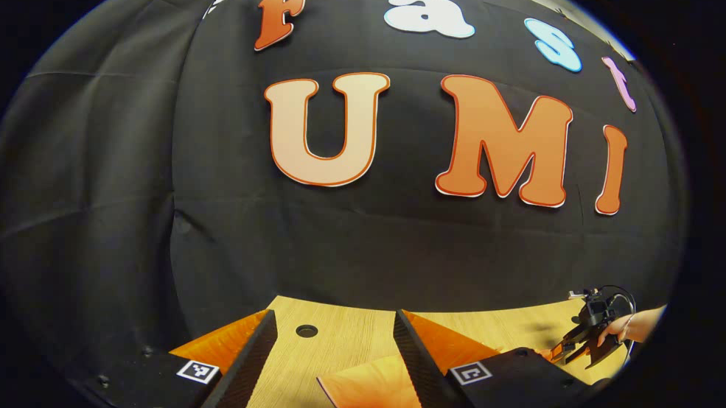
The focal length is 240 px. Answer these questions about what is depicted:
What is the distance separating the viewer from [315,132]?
1.842 ft

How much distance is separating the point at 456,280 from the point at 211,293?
0.731 meters

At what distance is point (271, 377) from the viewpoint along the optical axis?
1.046 ft

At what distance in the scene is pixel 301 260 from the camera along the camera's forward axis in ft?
2.082

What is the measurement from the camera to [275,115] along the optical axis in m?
0.574

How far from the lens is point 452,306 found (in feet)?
1.933

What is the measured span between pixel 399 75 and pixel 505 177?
0.374m

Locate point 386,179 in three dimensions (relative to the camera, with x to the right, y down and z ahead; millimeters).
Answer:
(56, -66, 550)

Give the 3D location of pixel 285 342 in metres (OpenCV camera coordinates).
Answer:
(-0.174, 0.373, 0.447)

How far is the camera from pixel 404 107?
509 mm

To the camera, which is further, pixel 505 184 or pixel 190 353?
pixel 505 184

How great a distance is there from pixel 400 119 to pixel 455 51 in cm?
27.7

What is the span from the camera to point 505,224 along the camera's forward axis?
51.9 centimetres

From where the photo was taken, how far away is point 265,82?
565 mm

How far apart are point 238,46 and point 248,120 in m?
0.341

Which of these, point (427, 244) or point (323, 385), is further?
point (427, 244)

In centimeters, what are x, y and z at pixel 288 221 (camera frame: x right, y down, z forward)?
(-20.3, 5.4, 62.1)

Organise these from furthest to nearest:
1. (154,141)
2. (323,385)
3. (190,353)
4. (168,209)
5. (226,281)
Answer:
(226,281)
(168,209)
(154,141)
(323,385)
(190,353)

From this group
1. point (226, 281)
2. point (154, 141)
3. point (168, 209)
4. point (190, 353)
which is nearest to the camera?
point (190, 353)

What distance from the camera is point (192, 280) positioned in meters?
0.546

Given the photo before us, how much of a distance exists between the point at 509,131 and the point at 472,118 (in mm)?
100

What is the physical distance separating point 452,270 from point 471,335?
21.1 centimetres
